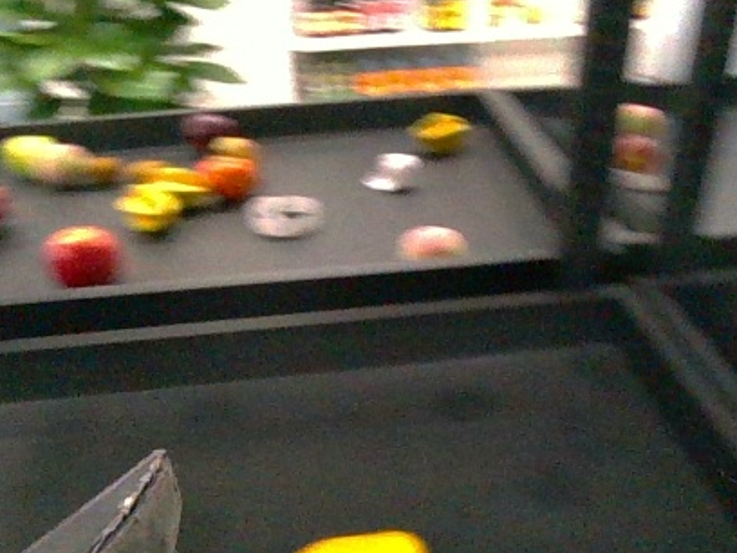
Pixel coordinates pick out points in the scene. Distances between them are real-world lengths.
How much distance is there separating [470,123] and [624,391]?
34.51 inches

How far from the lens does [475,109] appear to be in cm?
152.7

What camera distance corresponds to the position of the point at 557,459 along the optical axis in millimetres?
689

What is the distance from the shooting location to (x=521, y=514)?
0.634 meters

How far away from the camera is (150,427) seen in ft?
2.484

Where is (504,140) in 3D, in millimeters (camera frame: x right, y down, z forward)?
(259, -257, 1364)

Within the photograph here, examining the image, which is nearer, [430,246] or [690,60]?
[690,60]

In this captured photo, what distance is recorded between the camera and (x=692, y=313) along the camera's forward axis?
85.6 cm

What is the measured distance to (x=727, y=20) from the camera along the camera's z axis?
28.32 inches

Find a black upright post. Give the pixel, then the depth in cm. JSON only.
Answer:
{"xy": [615, 82], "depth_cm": 72.9}

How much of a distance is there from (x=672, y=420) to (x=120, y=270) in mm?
772

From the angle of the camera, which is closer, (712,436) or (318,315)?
(712,436)

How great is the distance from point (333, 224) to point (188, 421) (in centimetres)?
48.0

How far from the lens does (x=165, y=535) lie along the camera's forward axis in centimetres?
9.5

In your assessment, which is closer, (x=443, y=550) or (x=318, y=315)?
(x=443, y=550)

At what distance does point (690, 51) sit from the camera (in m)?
0.760

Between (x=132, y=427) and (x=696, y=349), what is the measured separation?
1.949ft

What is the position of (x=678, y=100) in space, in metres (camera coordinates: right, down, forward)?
(0.346, -0.197, 0.796)
